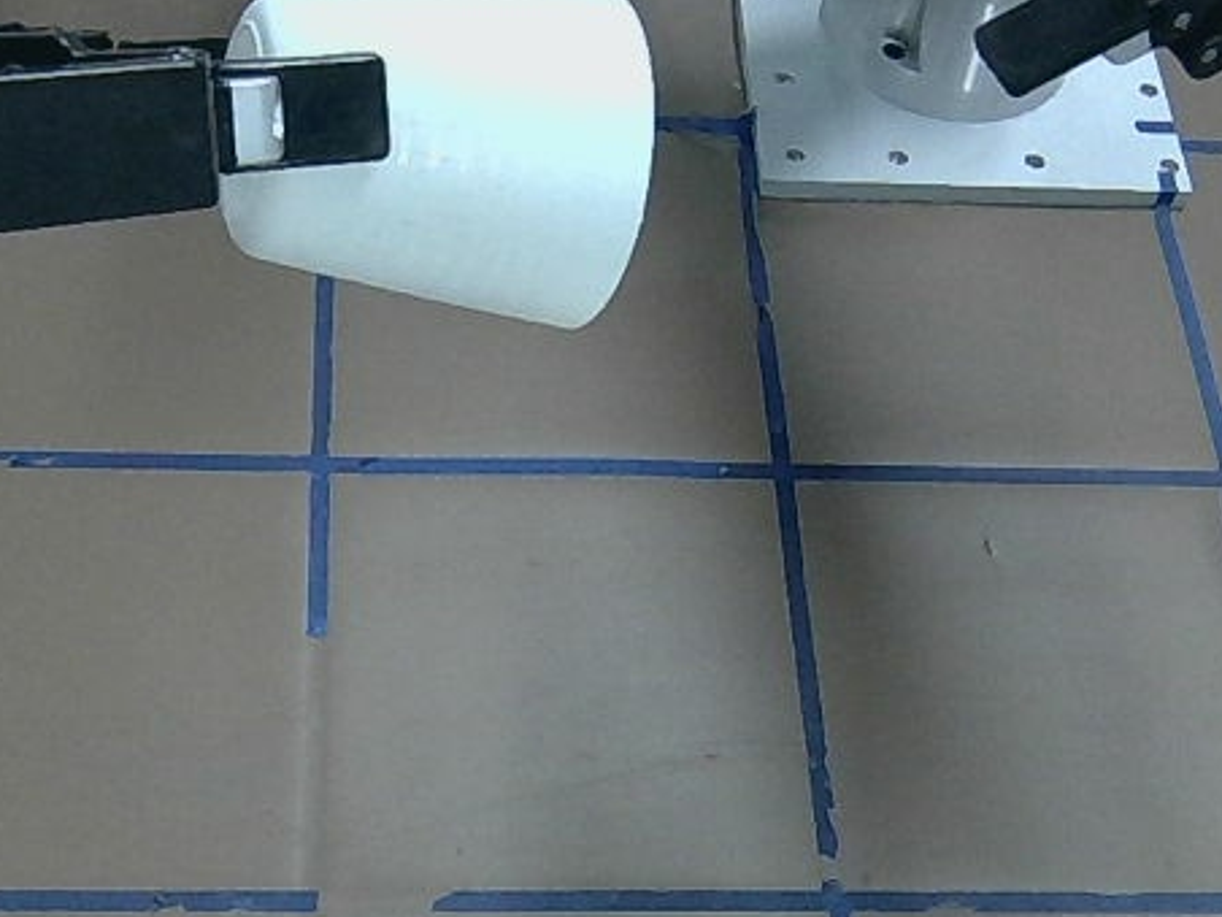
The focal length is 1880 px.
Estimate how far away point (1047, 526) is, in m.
0.973
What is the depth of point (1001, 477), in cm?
98.6
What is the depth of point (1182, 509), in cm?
98.3
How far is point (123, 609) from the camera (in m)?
0.923
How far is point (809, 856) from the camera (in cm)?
87.3
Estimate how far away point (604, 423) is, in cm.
99.2
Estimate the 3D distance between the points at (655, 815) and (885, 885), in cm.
11.0
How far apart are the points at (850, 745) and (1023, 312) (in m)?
0.298
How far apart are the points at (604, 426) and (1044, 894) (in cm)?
32.4
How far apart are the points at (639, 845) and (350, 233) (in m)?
0.502
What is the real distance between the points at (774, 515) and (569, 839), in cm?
21.4
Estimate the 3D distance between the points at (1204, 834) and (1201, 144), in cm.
44.7
